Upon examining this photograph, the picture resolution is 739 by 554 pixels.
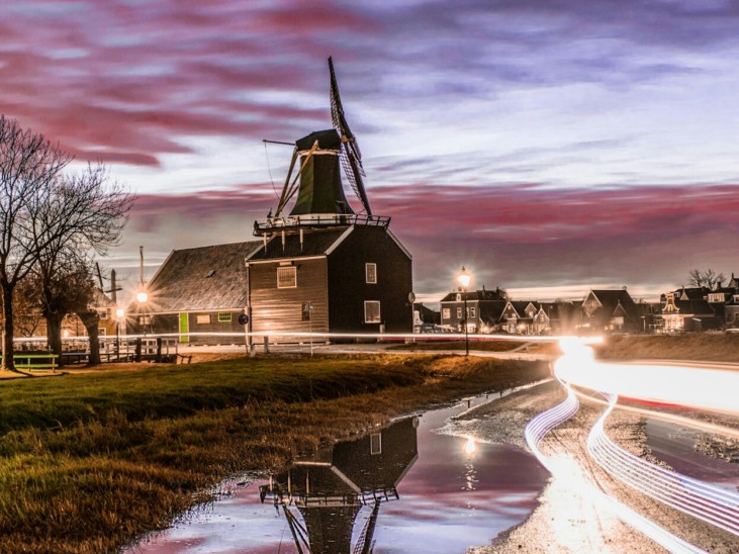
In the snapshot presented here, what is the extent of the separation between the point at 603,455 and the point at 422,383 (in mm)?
18137

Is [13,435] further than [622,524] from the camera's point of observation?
Yes

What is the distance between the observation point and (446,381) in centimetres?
3205

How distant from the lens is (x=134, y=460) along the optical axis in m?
13.2

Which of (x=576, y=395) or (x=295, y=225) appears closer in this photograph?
(x=576, y=395)

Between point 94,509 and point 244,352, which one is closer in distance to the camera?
point 94,509

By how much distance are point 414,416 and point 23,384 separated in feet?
38.0

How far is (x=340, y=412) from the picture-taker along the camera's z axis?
69.3ft

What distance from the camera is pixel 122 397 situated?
1997 centimetres

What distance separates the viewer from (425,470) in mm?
12893

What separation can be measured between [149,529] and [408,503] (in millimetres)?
2930

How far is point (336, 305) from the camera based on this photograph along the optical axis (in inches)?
2304

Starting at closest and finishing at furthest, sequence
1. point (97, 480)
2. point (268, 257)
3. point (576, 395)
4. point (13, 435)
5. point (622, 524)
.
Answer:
point (622, 524)
point (97, 480)
point (13, 435)
point (576, 395)
point (268, 257)

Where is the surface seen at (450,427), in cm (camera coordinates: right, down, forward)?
(162, 305, 1877)

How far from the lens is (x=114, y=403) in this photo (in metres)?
18.9

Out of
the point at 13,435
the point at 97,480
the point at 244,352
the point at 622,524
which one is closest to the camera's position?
the point at 622,524

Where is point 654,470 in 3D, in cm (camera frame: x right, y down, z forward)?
(362, 248, 1208)

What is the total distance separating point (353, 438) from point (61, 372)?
23.0 m

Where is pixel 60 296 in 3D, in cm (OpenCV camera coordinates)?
(-2384, 153, 6849)

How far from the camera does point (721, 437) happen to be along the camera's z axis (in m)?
15.7

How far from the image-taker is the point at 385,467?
1326 centimetres

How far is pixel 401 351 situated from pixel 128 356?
14.4m

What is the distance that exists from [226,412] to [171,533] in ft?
33.2
